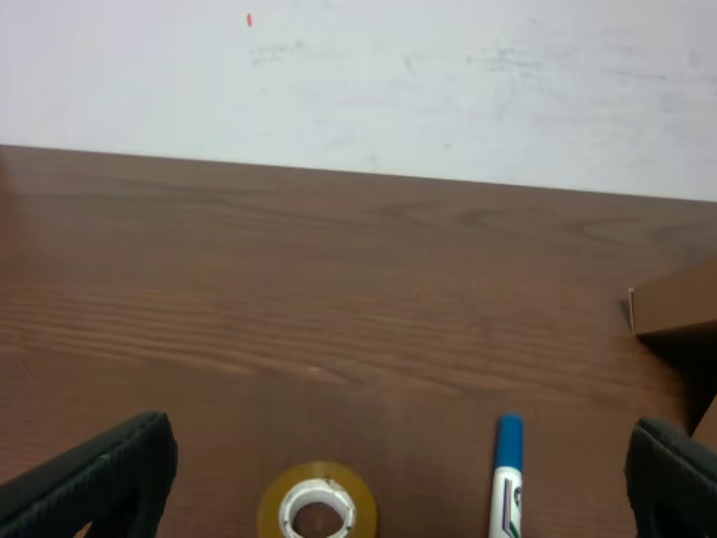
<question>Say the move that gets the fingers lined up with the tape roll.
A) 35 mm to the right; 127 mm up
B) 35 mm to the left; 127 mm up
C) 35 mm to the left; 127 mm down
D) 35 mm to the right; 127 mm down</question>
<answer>C</answer>
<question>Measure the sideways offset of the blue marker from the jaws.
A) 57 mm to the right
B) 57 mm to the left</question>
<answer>A</answer>
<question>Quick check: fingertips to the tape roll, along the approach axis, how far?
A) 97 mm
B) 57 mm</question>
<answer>A</answer>
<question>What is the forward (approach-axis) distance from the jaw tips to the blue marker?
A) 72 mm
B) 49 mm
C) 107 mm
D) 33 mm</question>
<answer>C</answer>
